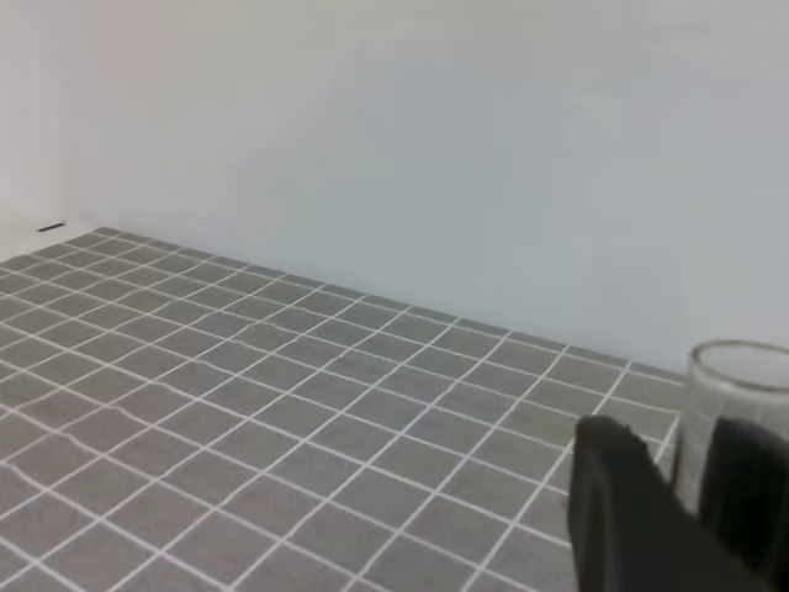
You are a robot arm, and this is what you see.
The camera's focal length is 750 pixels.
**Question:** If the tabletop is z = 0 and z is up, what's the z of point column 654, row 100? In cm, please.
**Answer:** Approximately 18.7 cm.

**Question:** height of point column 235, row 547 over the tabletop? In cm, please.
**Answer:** Approximately 0.0 cm.

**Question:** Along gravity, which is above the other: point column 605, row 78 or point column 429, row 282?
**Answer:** Point column 605, row 78.

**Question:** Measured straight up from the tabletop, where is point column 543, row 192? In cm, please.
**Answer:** Approximately 11.5 cm.

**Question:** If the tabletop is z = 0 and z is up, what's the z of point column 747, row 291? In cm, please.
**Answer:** Approximately 6.9 cm.

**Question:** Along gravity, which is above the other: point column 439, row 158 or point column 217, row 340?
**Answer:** Point column 439, row 158.

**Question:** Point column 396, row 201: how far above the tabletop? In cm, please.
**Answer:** Approximately 8.9 cm.

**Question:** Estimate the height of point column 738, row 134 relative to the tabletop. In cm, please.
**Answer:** Approximately 17.0 cm.

